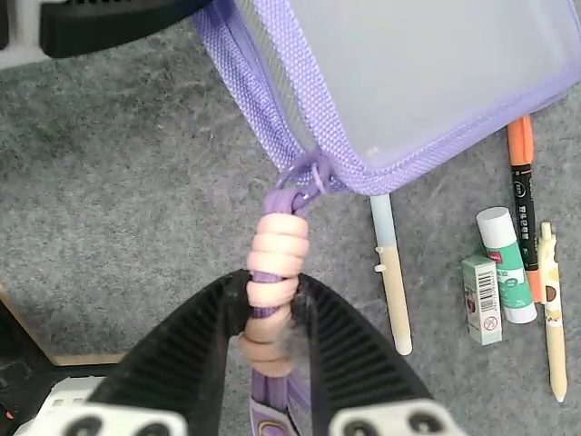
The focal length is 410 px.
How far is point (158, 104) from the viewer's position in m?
0.24

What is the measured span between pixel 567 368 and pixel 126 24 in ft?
1.20

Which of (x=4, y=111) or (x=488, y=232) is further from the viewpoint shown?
(x=488, y=232)

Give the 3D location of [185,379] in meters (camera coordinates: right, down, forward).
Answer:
(-0.024, 0.034, 0.086)

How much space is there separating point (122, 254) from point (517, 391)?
0.30m

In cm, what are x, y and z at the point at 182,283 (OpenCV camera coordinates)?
(-7.4, 4.1, 25.9)

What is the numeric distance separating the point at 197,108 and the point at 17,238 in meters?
0.13

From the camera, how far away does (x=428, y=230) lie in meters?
0.28

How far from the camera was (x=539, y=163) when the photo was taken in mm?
283

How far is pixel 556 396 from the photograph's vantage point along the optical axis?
0.32 m

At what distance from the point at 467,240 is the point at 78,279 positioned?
0.25 meters

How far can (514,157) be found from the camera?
10.54 inches

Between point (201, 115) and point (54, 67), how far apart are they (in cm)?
8.2

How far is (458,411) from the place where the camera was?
0.31m

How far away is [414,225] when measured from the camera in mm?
275

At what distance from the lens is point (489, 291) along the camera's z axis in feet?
0.90

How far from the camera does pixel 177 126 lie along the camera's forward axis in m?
0.24

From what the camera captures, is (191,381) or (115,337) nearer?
(191,381)

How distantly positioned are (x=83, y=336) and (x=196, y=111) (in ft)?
0.51

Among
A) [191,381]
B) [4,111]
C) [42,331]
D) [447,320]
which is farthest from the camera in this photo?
[447,320]

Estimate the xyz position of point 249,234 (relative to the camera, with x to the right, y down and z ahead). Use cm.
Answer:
(-3.2, 1.0, 26.0)

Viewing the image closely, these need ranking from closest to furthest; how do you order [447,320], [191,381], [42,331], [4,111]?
[191,381] → [4,111] → [42,331] → [447,320]
